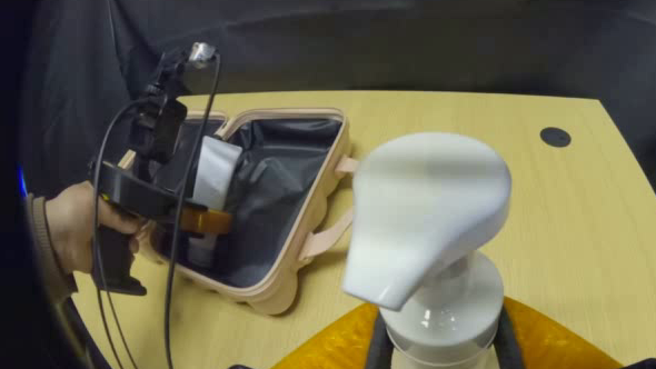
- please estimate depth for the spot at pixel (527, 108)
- Roughly 21.4in.
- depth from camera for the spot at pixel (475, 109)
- Roughly 22.6in.
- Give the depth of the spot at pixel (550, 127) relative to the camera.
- Roughly 19.4in.
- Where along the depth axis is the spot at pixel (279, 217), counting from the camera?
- Roughly 19.0in.
